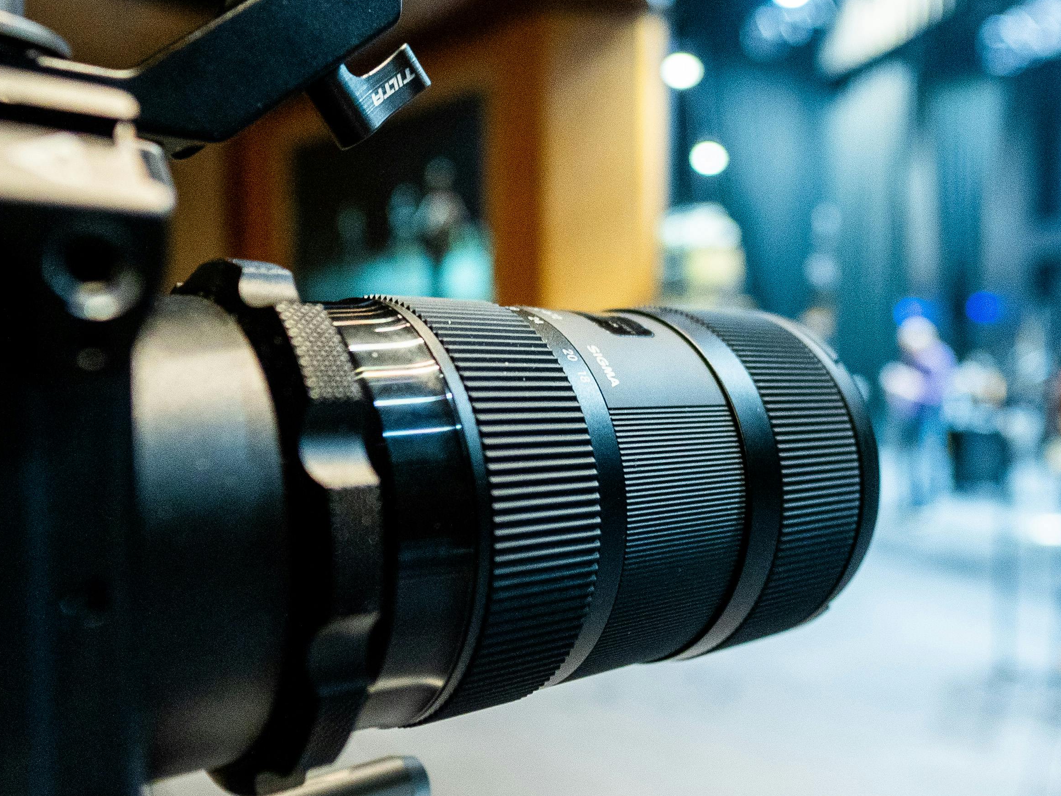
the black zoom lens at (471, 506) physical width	81 mm
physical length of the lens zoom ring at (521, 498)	78 mm
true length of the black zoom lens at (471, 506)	147 mm
